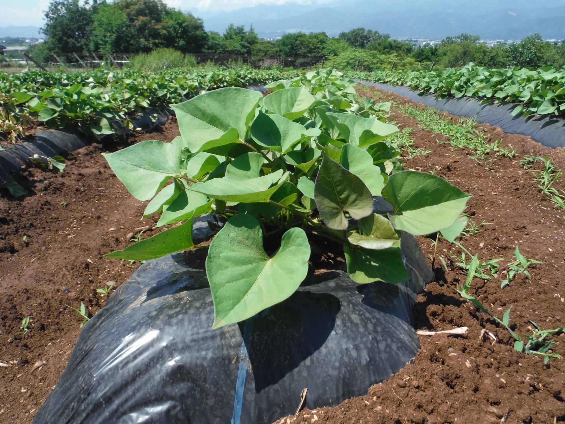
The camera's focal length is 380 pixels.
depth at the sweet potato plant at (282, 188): 52.0 cm.
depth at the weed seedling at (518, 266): 73.8 cm.
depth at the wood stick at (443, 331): 54.6 cm.
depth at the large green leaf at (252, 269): 43.8 cm.
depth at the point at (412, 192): 48.1 cm.
